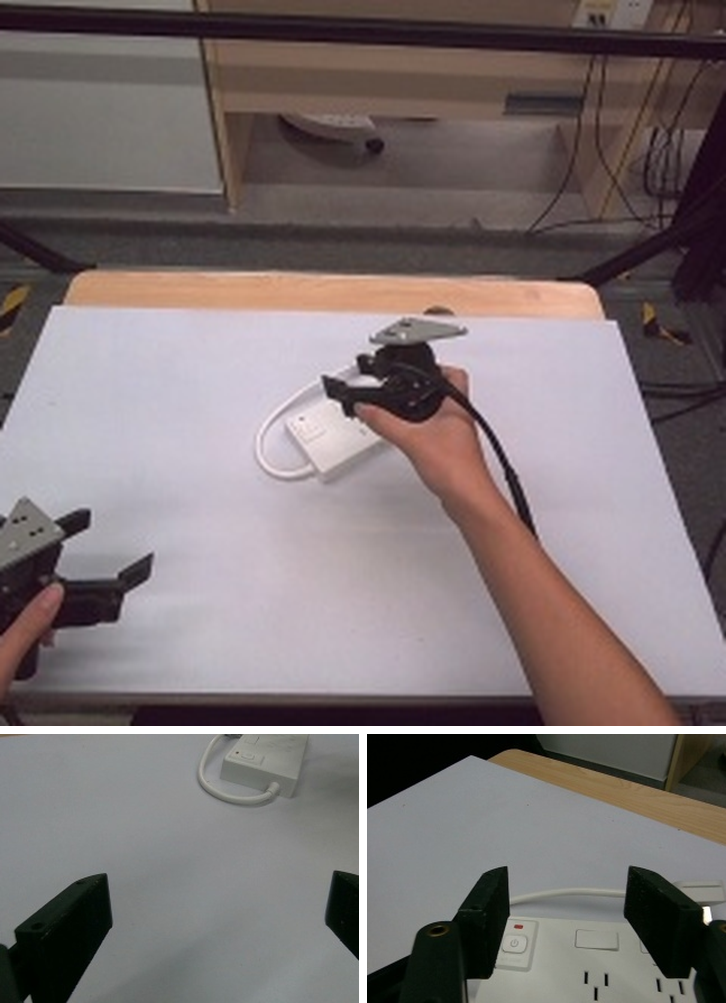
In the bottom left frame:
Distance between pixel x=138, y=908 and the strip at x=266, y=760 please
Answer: 23 cm.
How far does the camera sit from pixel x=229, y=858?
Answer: 21 cm.
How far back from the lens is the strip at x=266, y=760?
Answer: 28 cm.
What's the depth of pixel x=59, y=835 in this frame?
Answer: 22 cm.
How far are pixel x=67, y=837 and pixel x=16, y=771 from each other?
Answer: 14 cm.
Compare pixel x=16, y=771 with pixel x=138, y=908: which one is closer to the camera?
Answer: Pixel x=138, y=908.
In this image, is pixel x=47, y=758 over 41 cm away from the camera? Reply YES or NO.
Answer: NO.
